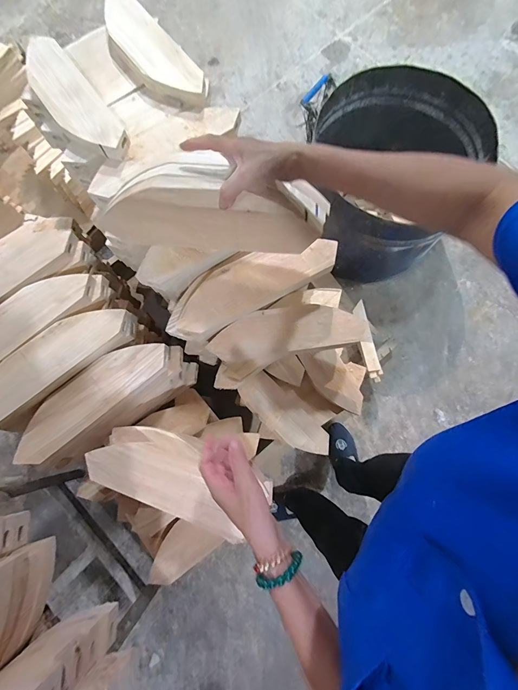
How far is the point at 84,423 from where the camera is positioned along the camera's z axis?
57.6 centimetres

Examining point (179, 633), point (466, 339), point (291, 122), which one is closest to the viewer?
point (179, 633)

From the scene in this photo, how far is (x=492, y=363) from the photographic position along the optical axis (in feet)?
4.046

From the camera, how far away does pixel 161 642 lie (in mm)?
1032

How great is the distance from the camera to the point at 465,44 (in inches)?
57.06

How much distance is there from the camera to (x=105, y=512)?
108.6 cm

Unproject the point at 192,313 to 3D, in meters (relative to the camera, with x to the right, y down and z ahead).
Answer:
(-0.119, -0.057, 0.574)

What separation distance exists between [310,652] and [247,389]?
534 mm

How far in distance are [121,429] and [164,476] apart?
0.416 ft

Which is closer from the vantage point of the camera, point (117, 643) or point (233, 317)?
point (233, 317)

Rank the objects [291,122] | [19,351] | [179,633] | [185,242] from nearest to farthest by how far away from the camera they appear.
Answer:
[185,242], [19,351], [179,633], [291,122]

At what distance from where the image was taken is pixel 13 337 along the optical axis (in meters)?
0.595

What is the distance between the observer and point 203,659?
1.025 meters

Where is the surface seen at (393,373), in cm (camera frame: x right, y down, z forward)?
(51.4, 10.9, 122.9)

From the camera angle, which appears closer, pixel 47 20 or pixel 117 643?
pixel 117 643

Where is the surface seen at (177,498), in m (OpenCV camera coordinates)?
(-0.139, 0.264, 0.552)

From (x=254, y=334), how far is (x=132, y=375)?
0.816 ft

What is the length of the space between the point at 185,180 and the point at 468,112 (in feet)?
3.589

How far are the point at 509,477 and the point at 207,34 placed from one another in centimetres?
214.2

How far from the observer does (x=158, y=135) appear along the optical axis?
0.622 metres

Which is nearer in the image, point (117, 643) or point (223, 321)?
point (223, 321)

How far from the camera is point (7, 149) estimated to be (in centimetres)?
130.0

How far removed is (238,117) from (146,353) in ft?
1.633
